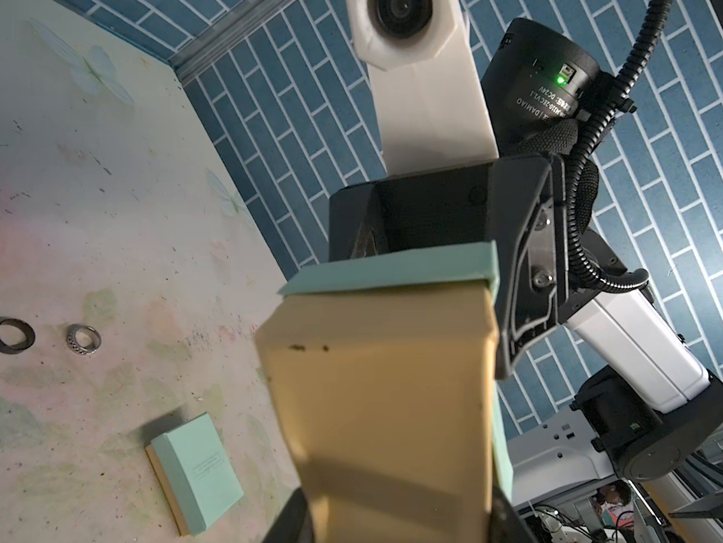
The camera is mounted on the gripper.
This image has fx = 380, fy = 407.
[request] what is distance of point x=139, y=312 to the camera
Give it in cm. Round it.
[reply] 39 cm.
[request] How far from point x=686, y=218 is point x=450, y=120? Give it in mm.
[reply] 706 mm.
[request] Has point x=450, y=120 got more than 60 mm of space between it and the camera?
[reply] Yes.
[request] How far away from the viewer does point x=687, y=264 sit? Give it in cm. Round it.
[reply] 61 cm.
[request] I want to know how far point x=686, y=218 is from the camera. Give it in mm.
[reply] 599 mm.
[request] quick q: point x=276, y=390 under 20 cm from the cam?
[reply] Yes.
